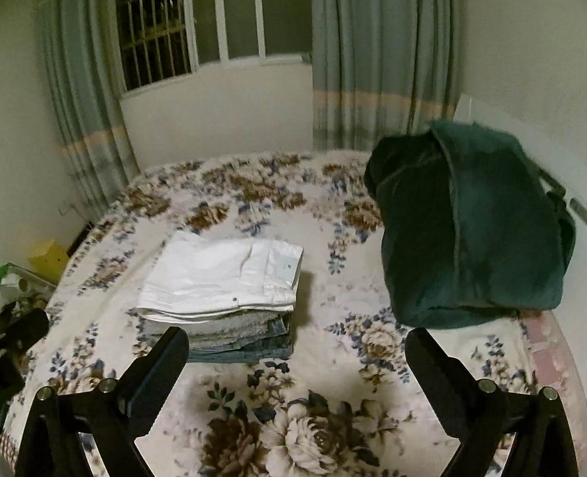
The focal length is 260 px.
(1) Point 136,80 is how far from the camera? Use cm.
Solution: 143 cm
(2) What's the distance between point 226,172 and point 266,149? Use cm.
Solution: 50 cm
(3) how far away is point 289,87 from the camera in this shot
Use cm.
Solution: 136 cm
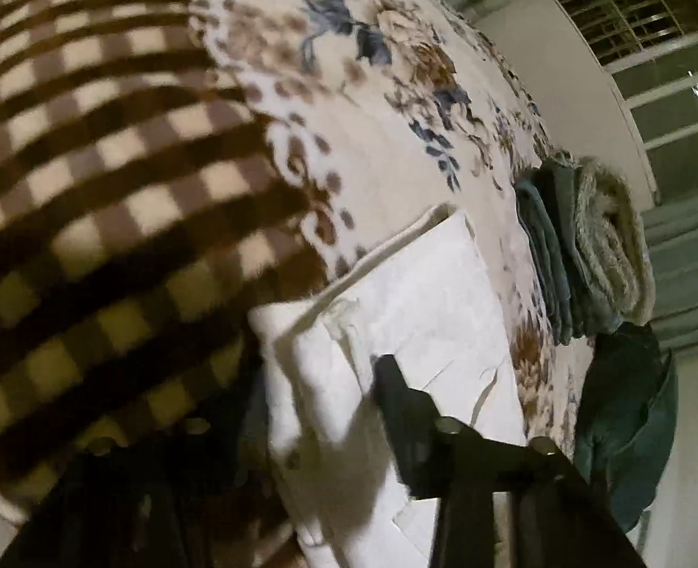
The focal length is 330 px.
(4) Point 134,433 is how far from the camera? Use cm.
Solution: 9 cm
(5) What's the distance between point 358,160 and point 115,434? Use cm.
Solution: 19 cm
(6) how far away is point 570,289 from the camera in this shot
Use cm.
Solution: 49 cm
